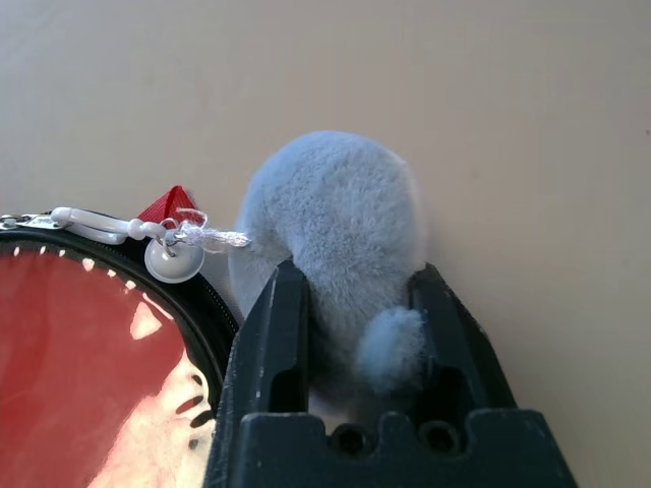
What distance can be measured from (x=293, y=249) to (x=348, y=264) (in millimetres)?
17

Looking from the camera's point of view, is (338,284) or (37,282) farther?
(37,282)

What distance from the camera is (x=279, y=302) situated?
0.10 meters

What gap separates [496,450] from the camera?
0.06 m

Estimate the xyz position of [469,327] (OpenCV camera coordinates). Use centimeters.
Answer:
(3.4, 1.9, 9.1)

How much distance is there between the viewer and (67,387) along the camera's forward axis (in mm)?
137

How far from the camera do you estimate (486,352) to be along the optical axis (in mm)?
85

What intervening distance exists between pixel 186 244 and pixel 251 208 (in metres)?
0.03

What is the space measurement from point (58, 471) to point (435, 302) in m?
0.13

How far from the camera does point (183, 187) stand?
0.17 m

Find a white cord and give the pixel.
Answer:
(209, 237)

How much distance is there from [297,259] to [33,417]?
10.8cm

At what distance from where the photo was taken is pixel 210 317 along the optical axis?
0.14 meters

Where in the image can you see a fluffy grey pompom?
[336,218]

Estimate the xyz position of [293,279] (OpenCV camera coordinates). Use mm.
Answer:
(-7, 9, 105)

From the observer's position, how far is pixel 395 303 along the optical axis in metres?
0.10

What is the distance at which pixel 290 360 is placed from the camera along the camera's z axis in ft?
0.26
